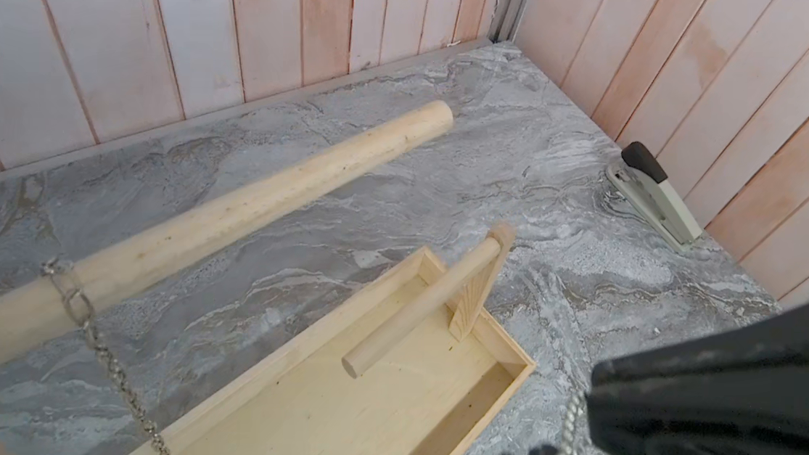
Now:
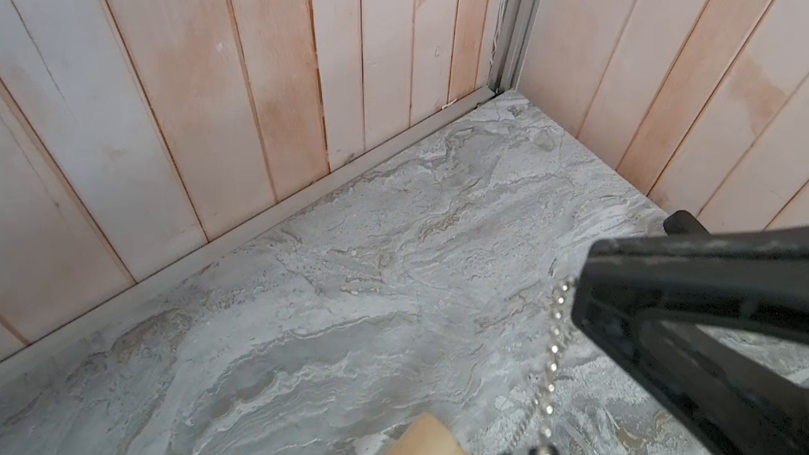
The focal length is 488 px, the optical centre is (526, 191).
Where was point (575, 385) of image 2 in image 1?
[534, 253]
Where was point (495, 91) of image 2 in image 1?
[494, 41]
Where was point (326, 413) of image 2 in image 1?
[332, 230]
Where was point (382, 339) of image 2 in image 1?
[381, 192]
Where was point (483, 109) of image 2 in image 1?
[482, 51]
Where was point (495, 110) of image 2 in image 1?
[492, 53]
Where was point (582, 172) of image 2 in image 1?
[559, 111]
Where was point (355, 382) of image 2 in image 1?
[356, 214]
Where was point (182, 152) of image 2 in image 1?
[245, 10]
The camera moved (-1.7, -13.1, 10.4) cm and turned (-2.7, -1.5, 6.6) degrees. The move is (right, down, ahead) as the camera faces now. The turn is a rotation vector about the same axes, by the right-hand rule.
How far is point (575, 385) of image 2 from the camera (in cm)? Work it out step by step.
In image 1: (534, 253)
Lens distortion: small, but non-square pixels can throw off triangulation
Depth by eye ≈ 45.4 cm
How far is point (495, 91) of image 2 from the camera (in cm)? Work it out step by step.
In image 1: (494, 41)
Lens distortion: small, but non-square pixels can throw off triangulation
Depth by eye ≈ 68.9 cm
